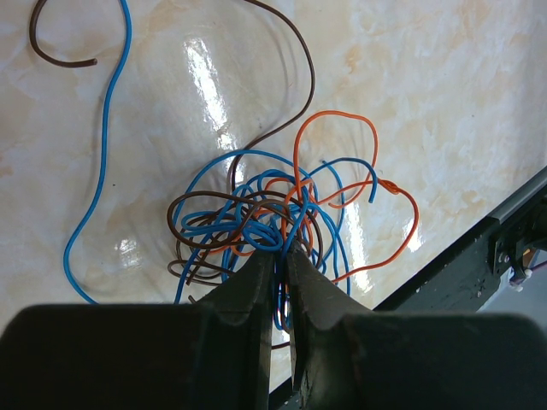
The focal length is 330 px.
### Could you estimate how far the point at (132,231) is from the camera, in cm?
The camera is 15.8 cm from the point at (132,231).

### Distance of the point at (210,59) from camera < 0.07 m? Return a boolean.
false

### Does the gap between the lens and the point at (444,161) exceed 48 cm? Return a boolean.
false

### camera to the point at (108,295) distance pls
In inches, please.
The depth is 6.3 in.

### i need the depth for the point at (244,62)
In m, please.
Its depth is about 0.164 m.

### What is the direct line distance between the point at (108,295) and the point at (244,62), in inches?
Roughly 5.2 in in a straight line.

